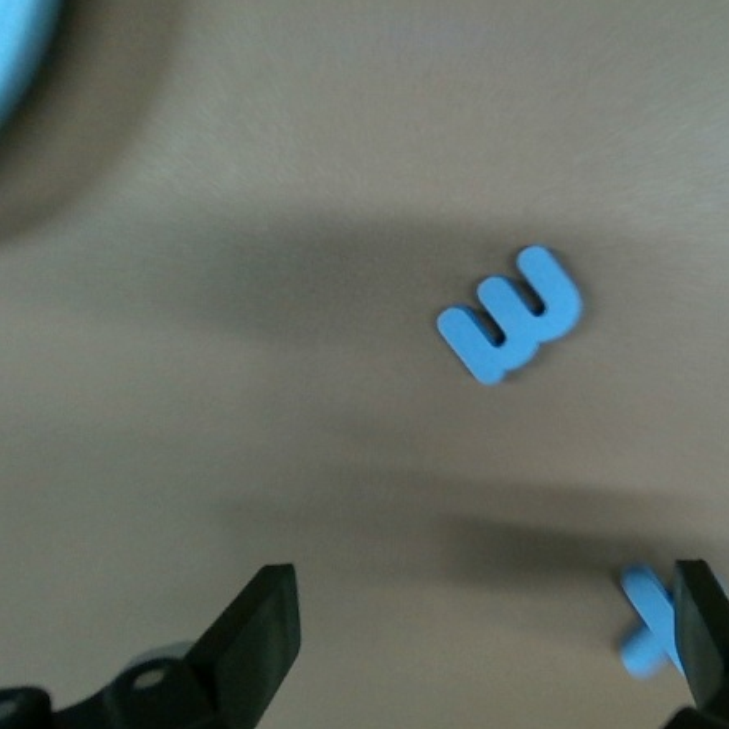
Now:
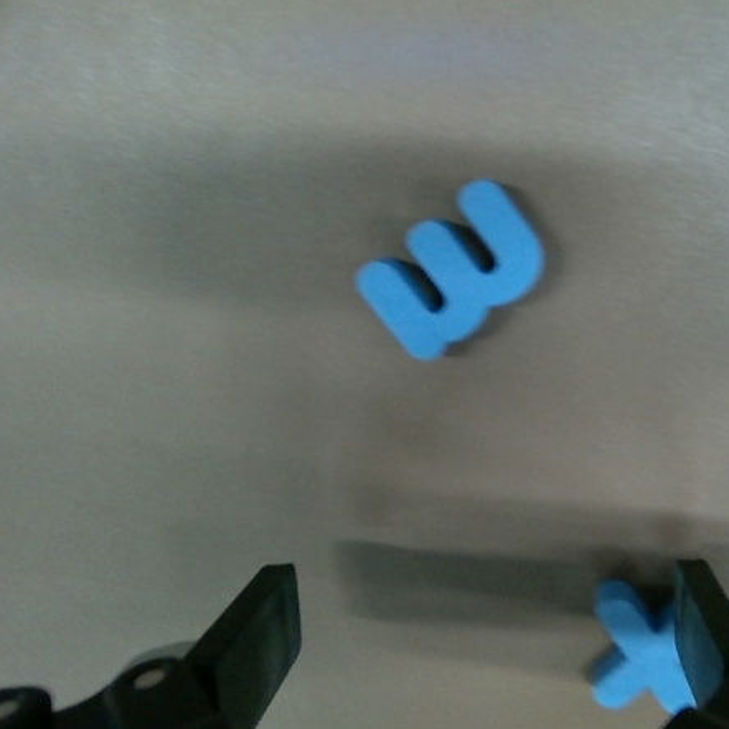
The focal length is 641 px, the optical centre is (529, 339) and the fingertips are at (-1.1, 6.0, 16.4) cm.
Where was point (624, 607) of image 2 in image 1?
[646, 586]
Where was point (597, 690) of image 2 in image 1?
[626, 657]
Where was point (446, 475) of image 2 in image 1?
[499, 476]
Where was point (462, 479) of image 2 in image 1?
[512, 480]
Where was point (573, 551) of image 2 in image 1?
[603, 540]
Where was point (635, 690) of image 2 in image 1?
[659, 659]
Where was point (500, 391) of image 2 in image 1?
[545, 409]
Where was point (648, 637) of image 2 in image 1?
[667, 614]
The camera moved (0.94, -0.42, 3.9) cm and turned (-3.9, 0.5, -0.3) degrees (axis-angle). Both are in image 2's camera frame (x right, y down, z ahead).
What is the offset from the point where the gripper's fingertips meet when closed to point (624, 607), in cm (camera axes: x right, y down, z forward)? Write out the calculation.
Same point in image 1: (646, 586)
Lens distortion: small
Corrected for the turn = (646, 586) rotated by (3.9, -0.5, 0.3) degrees = (636, 537)
Shift in y = 537 - 607 = -70 px
Pixels from centre = 537 - 339 = 198 px
Depth = (focal length * move down - pixels from centre * move ahead) / shift = (641 * (-0.42) - 198 * 3.9) / (-70) = (-269.22 - 772.2) / (-70) = -1041.42 / (-70) = 14.9 cm
Right of the camera = (x - centre x) * depth / focal length = (624 - 529) * 14.9 / 641 = 2.2 cm
Down from the camera = (y - centre y) * depth / focal length = (607 - 339) * 14.9 / 641 = 6.2 cm
From the fingertips = (right, down, depth) - fingertips = (2.2, 6.2, 14.9) - (-1.1, 6.0, 16.4) = (3.3, 0.2, -1.5) cm
Would the fingertips close on that exact spot? maybe
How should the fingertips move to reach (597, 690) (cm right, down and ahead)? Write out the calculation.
Same point in image 1: (626, 657)
Lens distortion: small
Corrected for the turn = (626, 657) rotated by (3.9, -0.5, 0.3) degrees = (616, 604)
Shift in y = 604 - 690 = -86 px
Pixels from centre = 604 - 339 = 265 px
Depth = (focal length * move down - pixels from centre * move ahead) / shift = (641 * (-0.42) - 265 * 3.9) / (-86) = (-269.22 - 1033.5) / (-86) = -1302.72 / (-86) = 15.1 cm
Right of the camera = (x - centre x) * depth / focal length = (597 - 529) * 15.1 / 641 = 1.6 cm
Down from the camera = (y - centre y) * depth / focal length = (690 - 339) * 15.1 / 641 = 8.3 cm
From the fingertips = (right, down, depth) - fingertips = (1.6, 8.3, 15.1) - (-1.1, 6.0, 16.4) = (2.7, 2.3, -1.3) cm
Would the fingertips close on that exact spot? no
